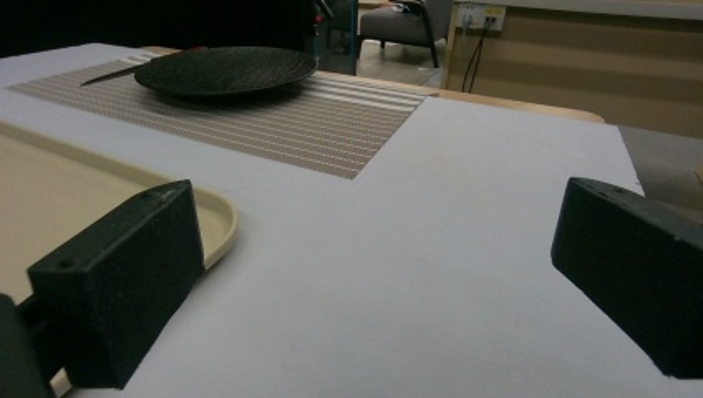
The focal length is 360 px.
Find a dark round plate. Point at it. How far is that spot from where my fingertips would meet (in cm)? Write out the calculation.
Where the fingertips would meet: at (379, 219), depth ≈ 11.2 cm
Dark round plate: at (226, 72), depth ≈ 45.4 cm
Forward = object depth - fingertip depth = 45.4 - 11.2 = 34.2 cm
Right of the fingertips ≈ -16.6 cm
Down from the fingertips ≈ -16.7 cm
Total distance = √(forward² + right² + down²) = √(34.2² + (-16.6)² + (-16.7)²) = 41.5 cm
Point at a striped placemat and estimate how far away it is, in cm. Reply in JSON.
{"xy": [274, 120], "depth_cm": 35.5}
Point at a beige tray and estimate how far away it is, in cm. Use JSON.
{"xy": [75, 199], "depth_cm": 23.2}
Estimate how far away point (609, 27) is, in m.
1.214
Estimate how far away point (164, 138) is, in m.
0.318
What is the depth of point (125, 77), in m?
0.467
